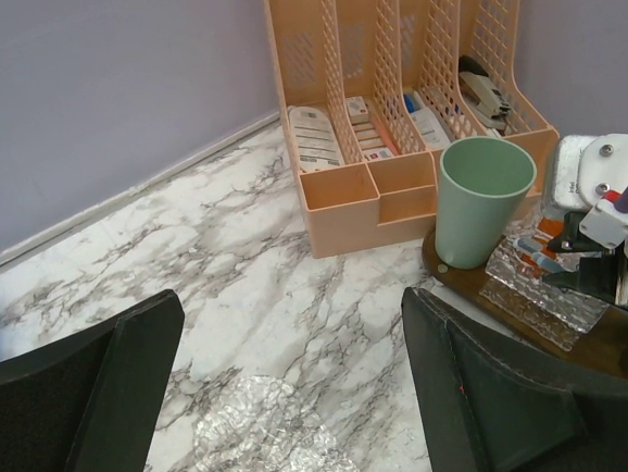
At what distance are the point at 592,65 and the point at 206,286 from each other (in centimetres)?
59.5

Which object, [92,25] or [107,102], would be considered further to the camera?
[107,102]

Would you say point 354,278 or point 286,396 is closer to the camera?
point 286,396

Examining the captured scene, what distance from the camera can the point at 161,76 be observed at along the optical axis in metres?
0.596

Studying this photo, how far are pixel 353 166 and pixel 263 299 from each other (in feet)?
0.627

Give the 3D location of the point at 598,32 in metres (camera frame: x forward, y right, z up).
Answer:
(0.559, 0.371, 0.266)

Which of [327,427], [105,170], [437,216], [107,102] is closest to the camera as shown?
[327,427]

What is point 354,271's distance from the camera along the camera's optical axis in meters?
0.520

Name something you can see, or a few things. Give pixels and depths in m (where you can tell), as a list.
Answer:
- clear textured cup (535, 292)
- crinkly clear sheet (276, 447)
- peach organizer (394, 109): 0.624 m
- mint green cup (484, 201): 0.378 m

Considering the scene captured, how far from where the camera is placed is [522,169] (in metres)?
0.411

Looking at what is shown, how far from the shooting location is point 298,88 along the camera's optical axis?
701mm

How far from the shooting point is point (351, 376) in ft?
1.425

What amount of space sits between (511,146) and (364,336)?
245 millimetres

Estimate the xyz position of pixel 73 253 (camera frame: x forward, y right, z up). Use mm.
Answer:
(572, -326, -24)

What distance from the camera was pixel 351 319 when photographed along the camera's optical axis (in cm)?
47.7

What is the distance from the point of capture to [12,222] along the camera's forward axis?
1.886 ft

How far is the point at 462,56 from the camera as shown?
686 mm

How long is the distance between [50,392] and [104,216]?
0.604 meters
